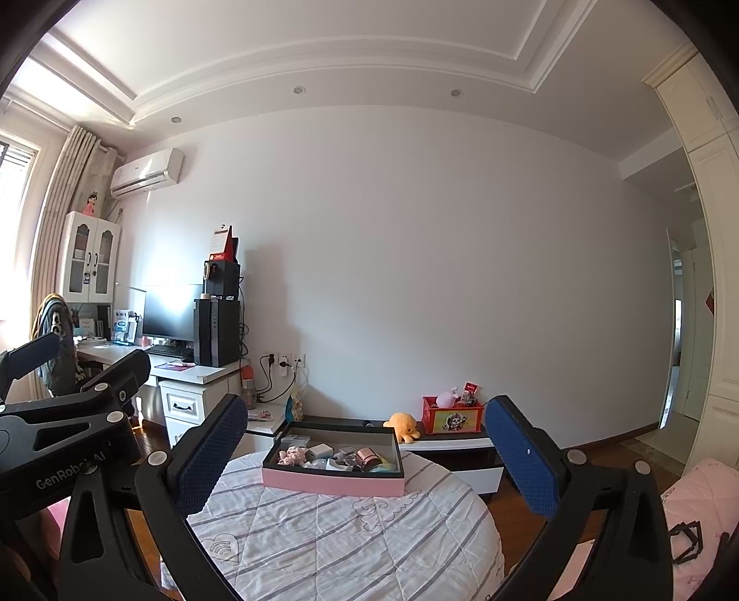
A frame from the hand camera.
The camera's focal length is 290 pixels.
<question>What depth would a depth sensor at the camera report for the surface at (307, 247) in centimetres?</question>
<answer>170</answer>
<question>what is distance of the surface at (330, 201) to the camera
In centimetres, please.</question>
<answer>170</answer>
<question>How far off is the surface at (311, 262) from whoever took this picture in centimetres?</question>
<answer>170</answer>
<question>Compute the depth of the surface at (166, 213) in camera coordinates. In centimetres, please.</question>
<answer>175</answer>
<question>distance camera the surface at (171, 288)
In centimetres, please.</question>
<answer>157</answer>
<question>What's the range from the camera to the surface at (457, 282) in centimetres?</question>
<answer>167</answer>
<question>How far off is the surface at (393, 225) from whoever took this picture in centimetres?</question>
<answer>169</answer>
